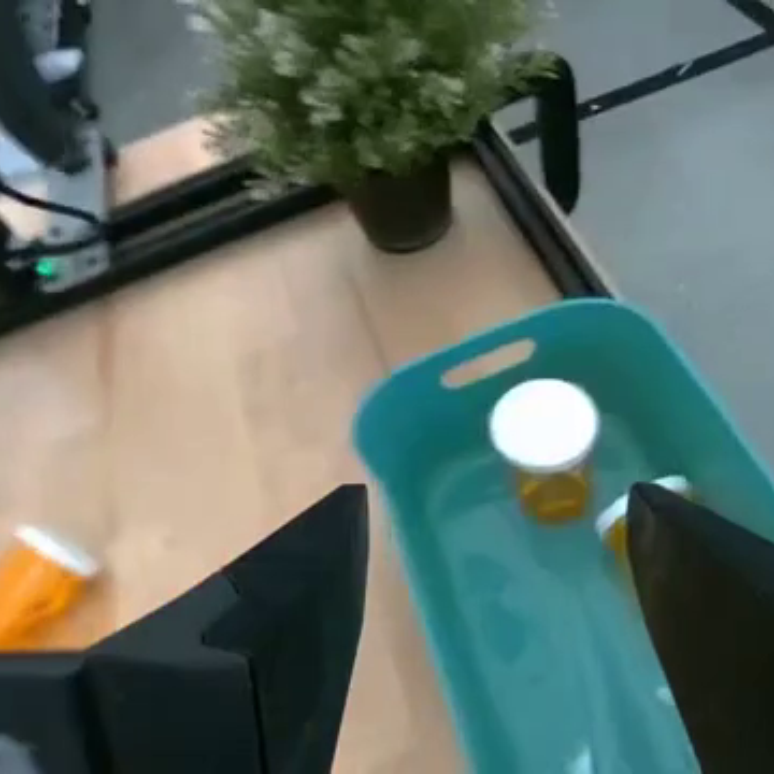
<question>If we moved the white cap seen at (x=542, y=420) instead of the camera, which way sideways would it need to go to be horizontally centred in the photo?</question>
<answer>Left</answer>
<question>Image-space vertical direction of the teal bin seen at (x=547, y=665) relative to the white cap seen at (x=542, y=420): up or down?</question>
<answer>Down</answer>
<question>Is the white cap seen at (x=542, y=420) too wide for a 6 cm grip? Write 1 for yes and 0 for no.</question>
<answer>0</answer>
